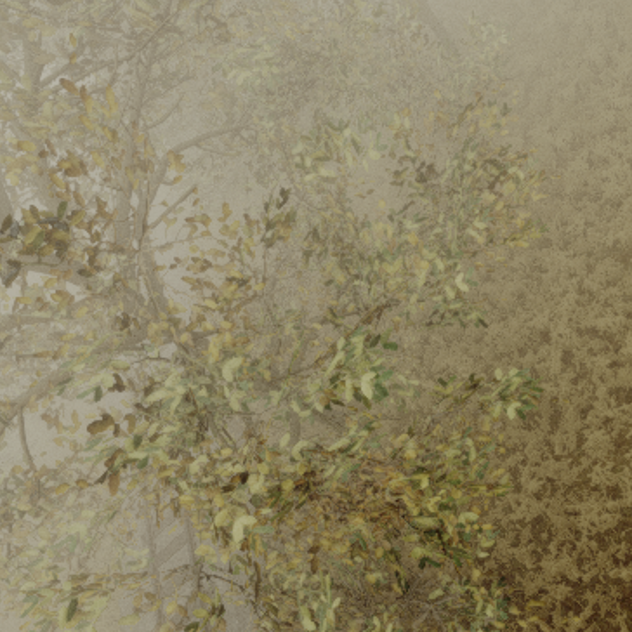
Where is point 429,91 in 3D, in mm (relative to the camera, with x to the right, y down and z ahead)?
(3212, -6048, 15331)

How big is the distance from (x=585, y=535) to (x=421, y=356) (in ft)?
20.3

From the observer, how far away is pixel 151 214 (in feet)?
98.7

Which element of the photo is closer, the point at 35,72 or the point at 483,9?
the point at 35,72

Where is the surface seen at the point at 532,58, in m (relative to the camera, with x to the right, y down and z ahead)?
(6.66, -7.75, 16.77)

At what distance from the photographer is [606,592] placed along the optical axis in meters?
9.09

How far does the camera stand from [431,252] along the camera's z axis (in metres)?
8.10

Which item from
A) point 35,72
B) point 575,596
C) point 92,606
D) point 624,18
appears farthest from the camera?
point 624,18

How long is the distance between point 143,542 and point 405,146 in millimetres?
14137

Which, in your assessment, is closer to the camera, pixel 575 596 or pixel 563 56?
pixel 575 596

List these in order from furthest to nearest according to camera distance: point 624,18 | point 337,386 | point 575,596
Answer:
1. point 624,18
2. point 575,596
3. point 337,386

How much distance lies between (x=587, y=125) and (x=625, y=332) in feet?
20.3

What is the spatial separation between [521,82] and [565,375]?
393 inches

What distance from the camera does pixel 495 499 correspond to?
11.1 meters

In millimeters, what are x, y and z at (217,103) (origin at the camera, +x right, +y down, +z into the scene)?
(-1795, -4089, 11513)

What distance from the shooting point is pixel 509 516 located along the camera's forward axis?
10.9 m

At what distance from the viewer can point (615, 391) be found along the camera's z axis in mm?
10729

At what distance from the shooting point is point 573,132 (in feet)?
48.6

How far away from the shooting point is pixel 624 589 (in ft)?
29.3

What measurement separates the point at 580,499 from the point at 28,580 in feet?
30.7

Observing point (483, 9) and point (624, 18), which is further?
point (483, 9)

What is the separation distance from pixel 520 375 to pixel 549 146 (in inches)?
418

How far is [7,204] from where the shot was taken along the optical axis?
9.38 metres
